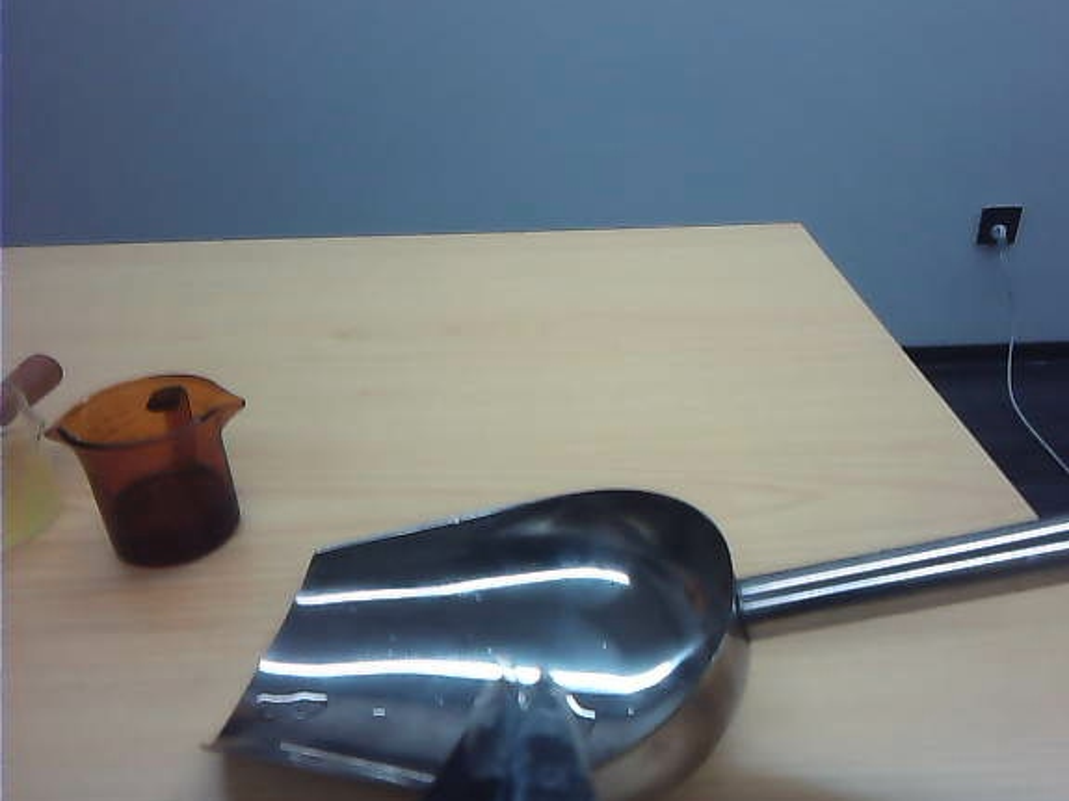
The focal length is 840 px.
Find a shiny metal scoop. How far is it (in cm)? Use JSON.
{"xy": [540, 636], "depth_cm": 28.9}
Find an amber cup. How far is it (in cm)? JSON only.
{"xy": [151, 467], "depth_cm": 32.6}
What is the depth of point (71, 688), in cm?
29.3
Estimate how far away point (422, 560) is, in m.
0.31
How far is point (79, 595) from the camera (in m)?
0.33
